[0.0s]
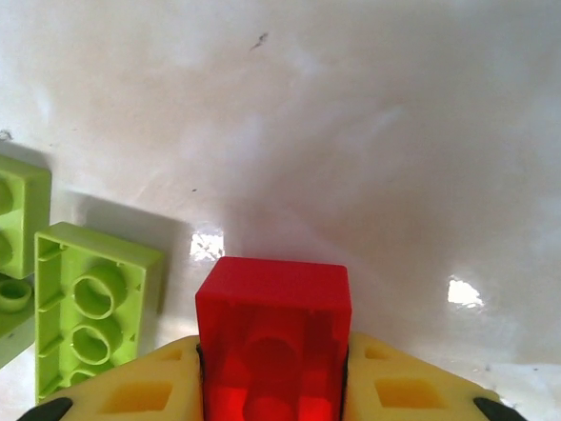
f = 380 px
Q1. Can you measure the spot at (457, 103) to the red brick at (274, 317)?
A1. 5.9 cm

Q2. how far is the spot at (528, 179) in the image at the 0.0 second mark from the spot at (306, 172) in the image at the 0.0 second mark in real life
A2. 4.8 cm

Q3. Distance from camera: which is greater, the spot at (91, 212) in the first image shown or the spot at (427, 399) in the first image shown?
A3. the spot at (91, 212) in the first image shown

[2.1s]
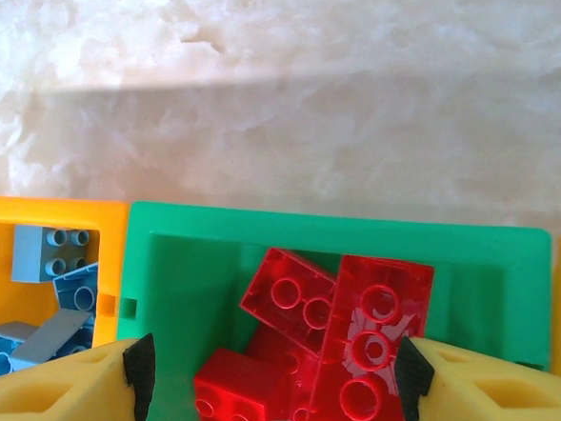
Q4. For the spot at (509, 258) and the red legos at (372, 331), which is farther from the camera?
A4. the red legos at (372, 331)

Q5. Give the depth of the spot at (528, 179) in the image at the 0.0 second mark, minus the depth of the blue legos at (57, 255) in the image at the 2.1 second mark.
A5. -11.6 cm

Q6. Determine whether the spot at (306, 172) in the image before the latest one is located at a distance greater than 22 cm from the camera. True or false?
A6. false

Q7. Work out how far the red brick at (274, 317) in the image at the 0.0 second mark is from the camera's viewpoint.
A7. 7.5 cm

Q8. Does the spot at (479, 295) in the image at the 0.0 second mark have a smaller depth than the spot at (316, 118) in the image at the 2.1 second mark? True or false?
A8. true

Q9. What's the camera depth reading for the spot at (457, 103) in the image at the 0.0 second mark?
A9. 8.0 cm

